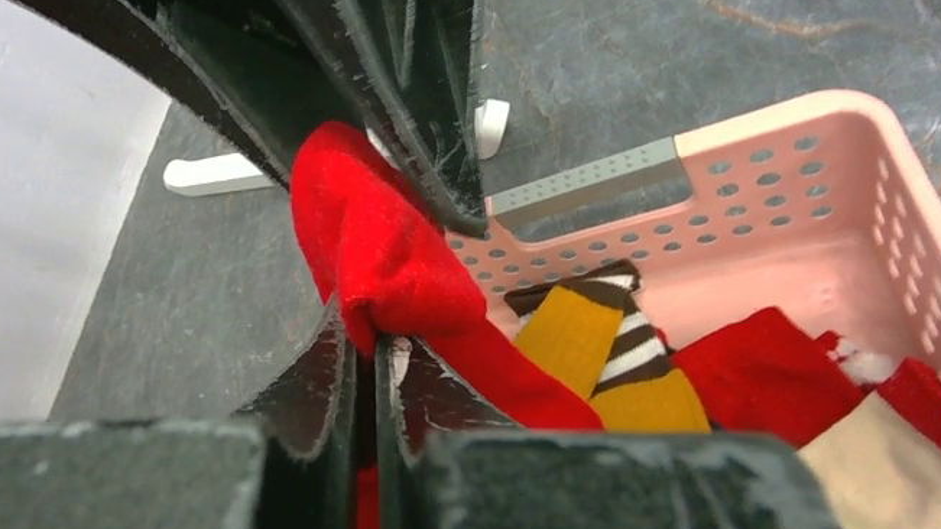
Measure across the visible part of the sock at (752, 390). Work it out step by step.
Physical size ≈ 4.6 cm
Edges: (718, 423), (810, 337)
Size in pixels = sqrt((810 - 718)^2 + (423 - 337)^2) = 126 px
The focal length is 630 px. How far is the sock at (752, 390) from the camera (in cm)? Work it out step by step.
Depth = focal length * physical size / size in pixels = 630 * 4.6 / 126 = 23.0 cm
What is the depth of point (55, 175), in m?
0.67
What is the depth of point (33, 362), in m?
0.61
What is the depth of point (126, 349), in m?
0.56
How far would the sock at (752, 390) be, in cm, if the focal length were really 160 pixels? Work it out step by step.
Depth = focal length * physical size / size in pixels = 160 * 4.6 / 126 = 5.8 cm
